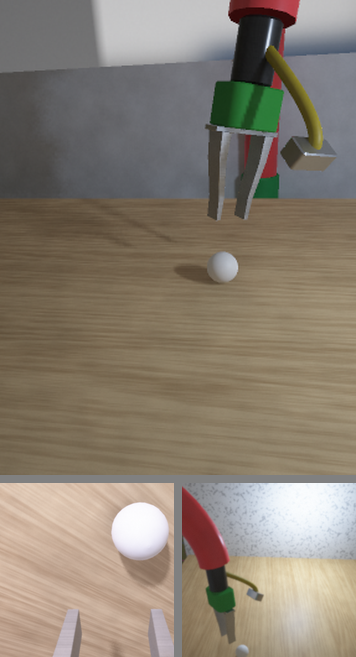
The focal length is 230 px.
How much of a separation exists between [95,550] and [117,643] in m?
0.131

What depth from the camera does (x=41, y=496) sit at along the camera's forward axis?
158mm

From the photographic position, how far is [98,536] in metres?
0.180

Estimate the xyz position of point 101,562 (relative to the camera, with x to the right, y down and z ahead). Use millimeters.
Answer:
(12, -6, 195)

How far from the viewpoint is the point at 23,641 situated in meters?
0.244

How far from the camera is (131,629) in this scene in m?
0.254

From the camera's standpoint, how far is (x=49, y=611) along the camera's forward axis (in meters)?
0.223

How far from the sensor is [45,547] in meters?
0.181

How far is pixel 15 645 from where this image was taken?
0.247m

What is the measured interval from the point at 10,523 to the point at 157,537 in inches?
4.02

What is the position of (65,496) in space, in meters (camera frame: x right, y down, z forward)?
(-0.015, -0.050, 0.159)

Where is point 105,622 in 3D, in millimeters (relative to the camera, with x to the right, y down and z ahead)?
(19, 56, 242)

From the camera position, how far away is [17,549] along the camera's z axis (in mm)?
180

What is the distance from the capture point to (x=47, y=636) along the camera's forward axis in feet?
0.800
